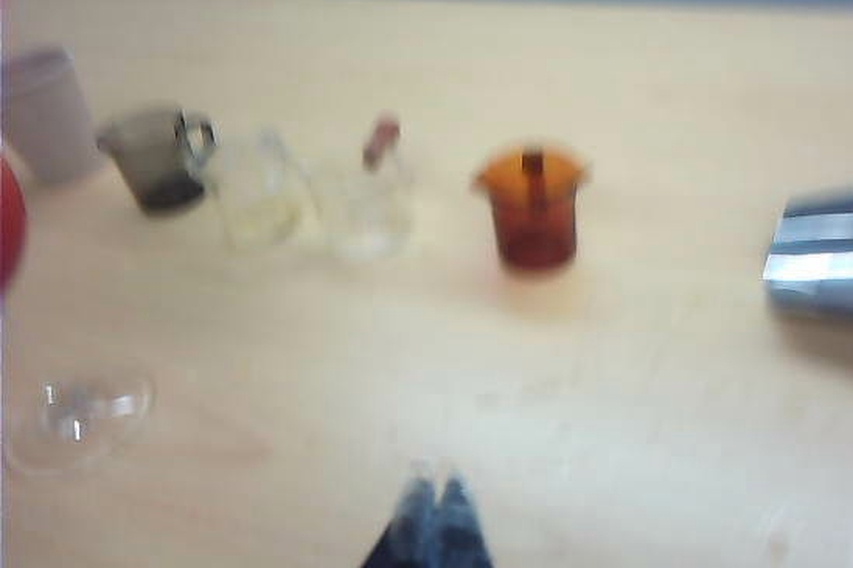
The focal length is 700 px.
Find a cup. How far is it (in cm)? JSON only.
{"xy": [47, 112], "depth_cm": 52.3}
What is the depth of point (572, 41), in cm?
68.8
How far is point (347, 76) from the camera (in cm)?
67.5
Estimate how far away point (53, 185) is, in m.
0.56
